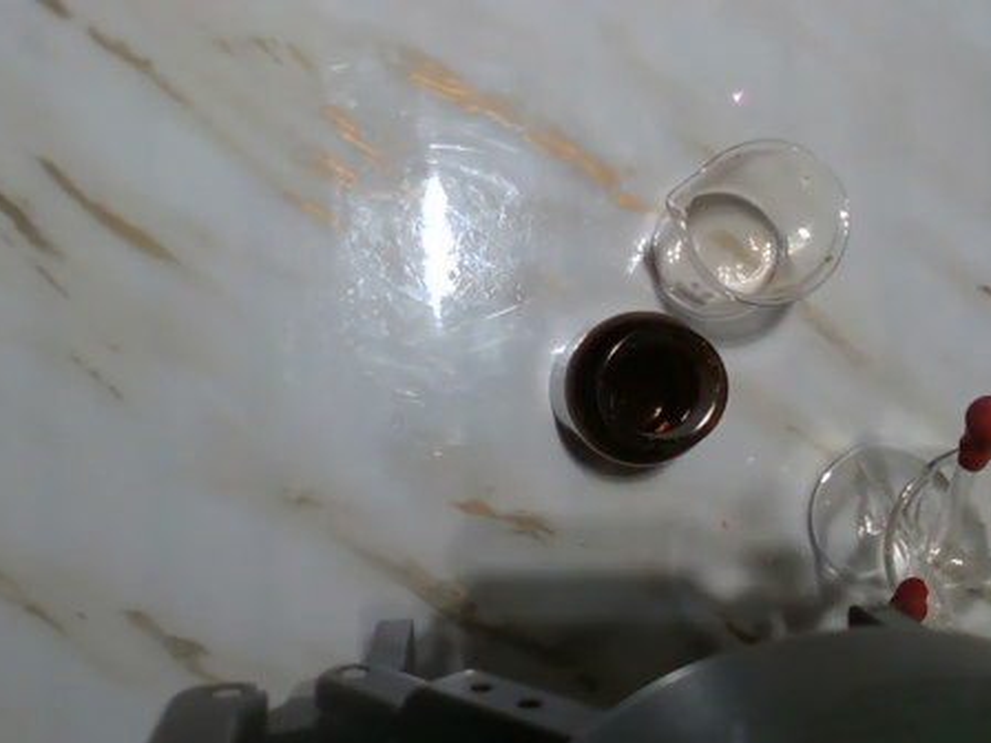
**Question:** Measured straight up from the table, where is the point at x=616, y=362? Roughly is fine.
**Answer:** 95 mm

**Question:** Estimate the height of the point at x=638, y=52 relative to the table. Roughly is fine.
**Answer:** 0 mm

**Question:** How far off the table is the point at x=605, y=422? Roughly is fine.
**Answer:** 92 mm

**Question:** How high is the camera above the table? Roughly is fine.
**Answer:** 427 mm

